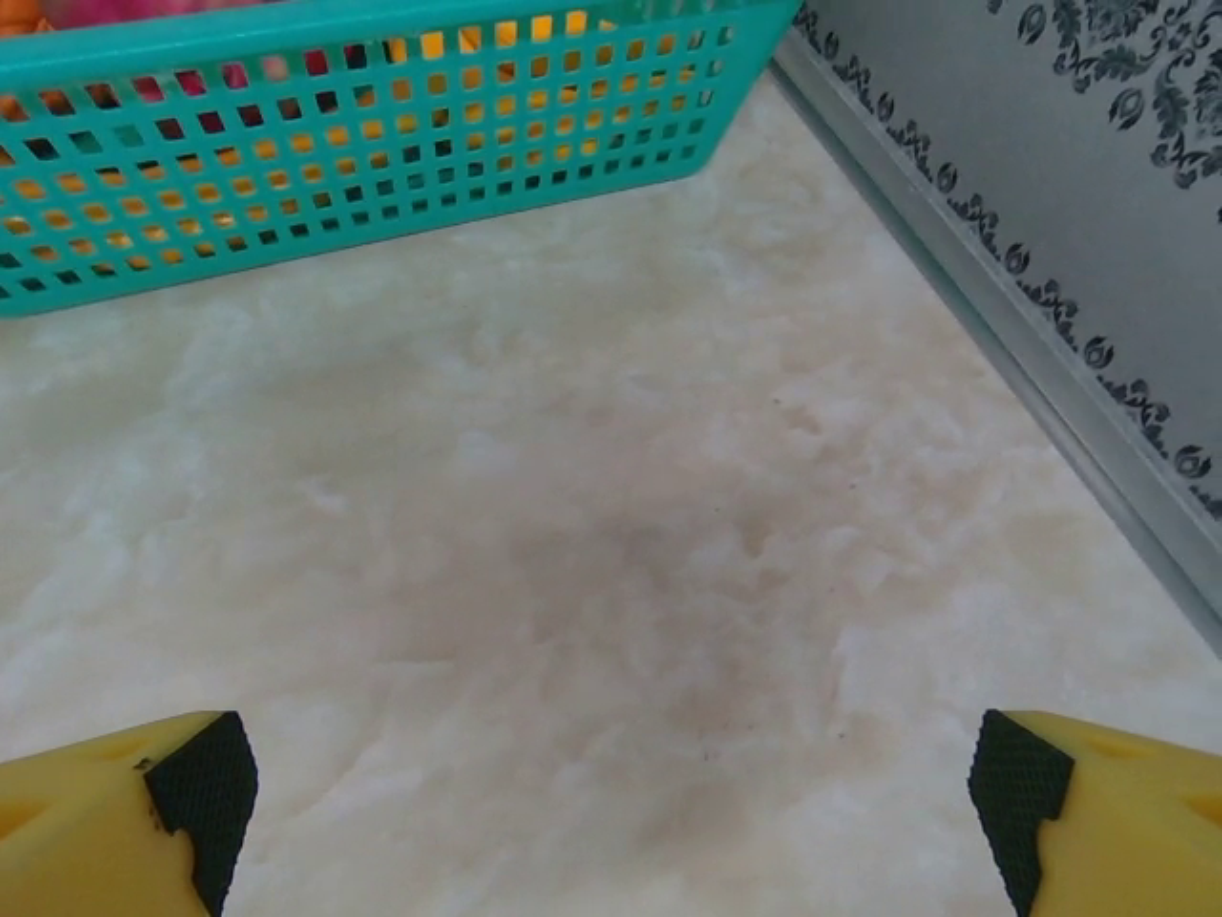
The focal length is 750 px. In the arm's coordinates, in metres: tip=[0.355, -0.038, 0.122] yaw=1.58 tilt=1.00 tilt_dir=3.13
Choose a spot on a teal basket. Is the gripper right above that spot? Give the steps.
Teal basket: pixel (384, 155)
Where the gripper would land: (599, 840)
Gap right in the image: about -0.073 m
Gap up in the image: about 0.199 m
Image right, in the arm's axes = (cos(yaw), sin(yaw)) = (cos(1.58), sin(1.58)) = (-0.009, 1.000)
Image up, in the arm's axes = (-sin(yaw), cos(yaw)) = (-1.000, -0.009)
Move = gap right * image right + gap up * image up = -0.073 * (-0.009, 1.000) + 0.199 * (-1.000, -0.009) = (-0.198, -0.075) m
Target = tip + move = (0.355, -0.038) + (-0.198, -0.075) = (0.157, -0.113) m
Distance to move = sqrt((-0.198)^2 + (-0.075)^2) = 0.212 m
Lined up (within 0.02 m)? 0.212 >= 0.02, so no
